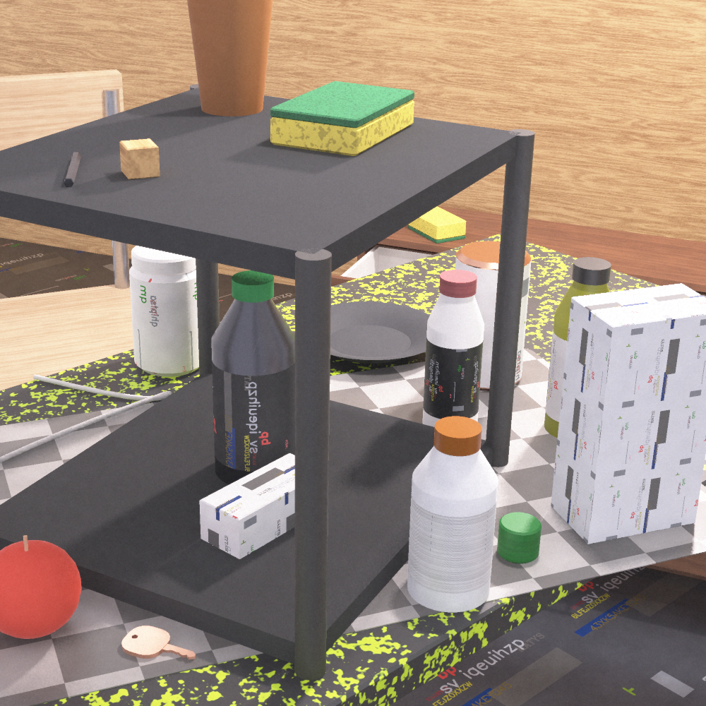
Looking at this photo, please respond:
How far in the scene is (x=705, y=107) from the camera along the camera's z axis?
2960 millimetres

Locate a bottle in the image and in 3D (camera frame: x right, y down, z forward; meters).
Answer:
[452,520], at (0.063, 0.106, 0.790)

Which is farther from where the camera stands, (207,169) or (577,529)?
(577,529)

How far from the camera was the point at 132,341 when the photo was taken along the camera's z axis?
2.055m

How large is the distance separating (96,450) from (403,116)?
0.350 metres

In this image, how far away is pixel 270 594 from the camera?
80.5cm

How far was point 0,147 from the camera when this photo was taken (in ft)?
6.871

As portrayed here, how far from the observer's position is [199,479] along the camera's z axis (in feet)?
3.072

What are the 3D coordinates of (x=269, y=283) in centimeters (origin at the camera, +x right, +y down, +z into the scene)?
(-5.9, -4.9, 88.2)

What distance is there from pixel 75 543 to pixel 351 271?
1.363 m

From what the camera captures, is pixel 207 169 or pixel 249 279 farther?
pixel 249 279

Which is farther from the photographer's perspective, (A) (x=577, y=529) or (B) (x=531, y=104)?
(B) (x=531, y=104)

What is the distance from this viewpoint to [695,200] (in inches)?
120.13

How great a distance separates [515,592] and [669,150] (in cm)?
237.7

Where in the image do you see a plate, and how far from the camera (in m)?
[376,332], 1.229 m

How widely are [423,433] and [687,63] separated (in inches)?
86.28

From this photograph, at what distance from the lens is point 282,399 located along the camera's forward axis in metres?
0.905

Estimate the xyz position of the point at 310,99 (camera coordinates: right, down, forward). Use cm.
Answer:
(-2.9, -17.5, 86.4)

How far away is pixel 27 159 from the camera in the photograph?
2.642 ft
